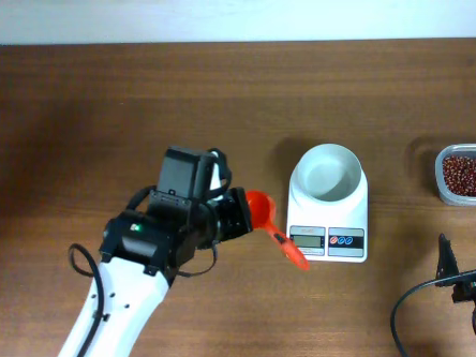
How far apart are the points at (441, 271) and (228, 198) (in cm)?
34.4
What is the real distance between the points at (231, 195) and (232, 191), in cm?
0.6
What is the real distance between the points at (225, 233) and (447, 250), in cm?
32.8
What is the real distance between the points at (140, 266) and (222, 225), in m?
0.17
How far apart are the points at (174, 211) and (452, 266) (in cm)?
40.2
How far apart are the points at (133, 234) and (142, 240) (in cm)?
1.2
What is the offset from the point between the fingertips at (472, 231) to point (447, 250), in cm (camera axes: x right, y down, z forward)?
-4.9, 2.6, -3.3
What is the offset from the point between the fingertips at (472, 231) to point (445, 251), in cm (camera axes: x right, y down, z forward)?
-5.2, 2.8, -3.4
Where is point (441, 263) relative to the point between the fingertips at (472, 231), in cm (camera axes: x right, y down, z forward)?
-5.1, 4.9, -0.8
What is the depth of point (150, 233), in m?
0.50
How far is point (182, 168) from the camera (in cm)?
54.5
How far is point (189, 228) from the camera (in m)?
0.54
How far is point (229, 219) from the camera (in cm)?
66.3
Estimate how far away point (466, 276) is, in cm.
69.3
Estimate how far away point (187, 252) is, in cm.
53.3
